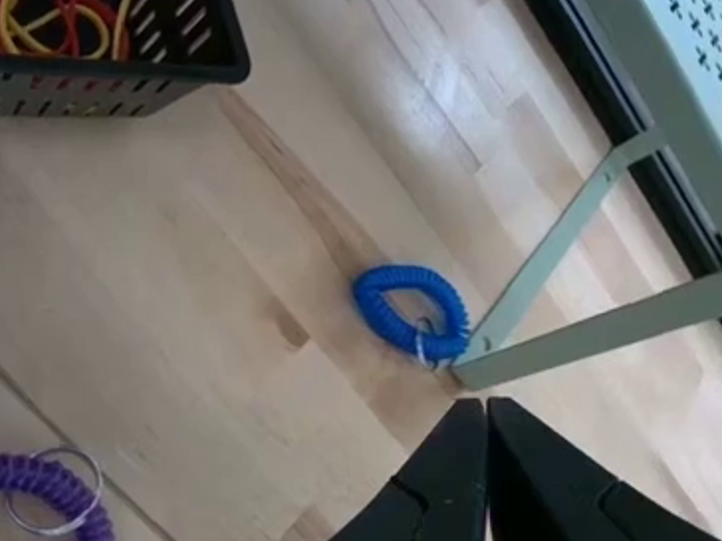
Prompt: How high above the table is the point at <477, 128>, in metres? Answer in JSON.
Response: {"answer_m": 0.000}

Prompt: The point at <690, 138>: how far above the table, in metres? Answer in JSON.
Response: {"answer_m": 0.145}

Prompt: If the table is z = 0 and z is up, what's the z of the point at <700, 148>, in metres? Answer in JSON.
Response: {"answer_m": 0.146}

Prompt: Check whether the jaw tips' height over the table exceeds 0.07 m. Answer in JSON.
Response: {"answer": true}

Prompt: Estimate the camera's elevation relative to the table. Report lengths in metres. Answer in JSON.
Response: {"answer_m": 0.218}

